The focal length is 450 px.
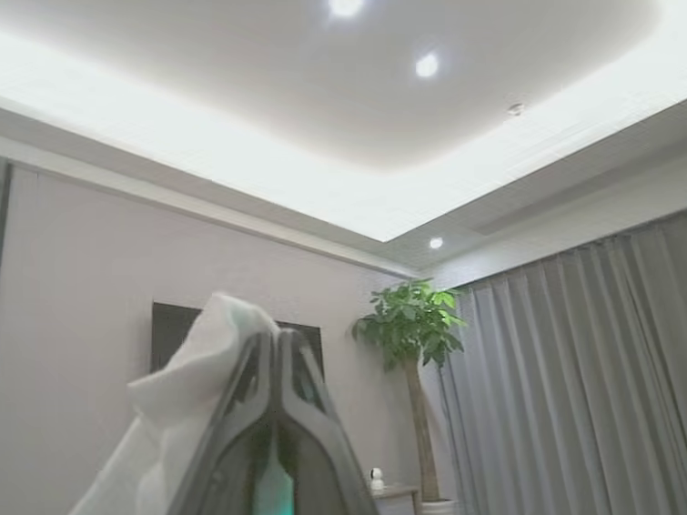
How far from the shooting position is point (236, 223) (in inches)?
116.03

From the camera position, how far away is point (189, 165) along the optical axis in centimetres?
267.6

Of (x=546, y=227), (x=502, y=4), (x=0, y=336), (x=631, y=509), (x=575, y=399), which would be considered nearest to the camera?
(x=0, y=336)

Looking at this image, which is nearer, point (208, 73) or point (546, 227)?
point (208, 73)

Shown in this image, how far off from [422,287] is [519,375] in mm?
1041

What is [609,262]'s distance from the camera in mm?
3457

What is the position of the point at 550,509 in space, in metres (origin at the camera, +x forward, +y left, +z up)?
(3.260, -1.490, -1.815)

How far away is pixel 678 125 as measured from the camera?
287.1cm

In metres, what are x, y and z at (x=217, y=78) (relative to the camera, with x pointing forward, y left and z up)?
(2.146, 0.598, 0.840)

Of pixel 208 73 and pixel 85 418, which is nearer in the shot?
pixel 85 418

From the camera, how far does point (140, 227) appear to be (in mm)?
2470

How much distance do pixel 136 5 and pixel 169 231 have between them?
1205mm

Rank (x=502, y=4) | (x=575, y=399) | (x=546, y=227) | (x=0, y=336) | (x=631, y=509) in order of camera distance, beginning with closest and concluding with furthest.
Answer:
(x=0, y=336), (x=502, y=4), (x=631, y=509), (x=575, y=399), (x=546, y=227)

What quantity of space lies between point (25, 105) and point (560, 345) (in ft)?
12.238

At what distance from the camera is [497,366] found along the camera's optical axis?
3.802 m

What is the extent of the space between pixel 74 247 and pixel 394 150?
6.368 ft

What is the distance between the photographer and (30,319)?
1.871 metres

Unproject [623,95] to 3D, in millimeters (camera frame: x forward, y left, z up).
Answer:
(2714, -1474, 853)

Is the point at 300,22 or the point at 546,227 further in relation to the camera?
the point at 546,227

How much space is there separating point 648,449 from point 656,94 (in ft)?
6.937

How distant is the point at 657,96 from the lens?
262.2 cm

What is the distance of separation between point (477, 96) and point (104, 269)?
2170 mm

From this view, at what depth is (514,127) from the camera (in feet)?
9.432
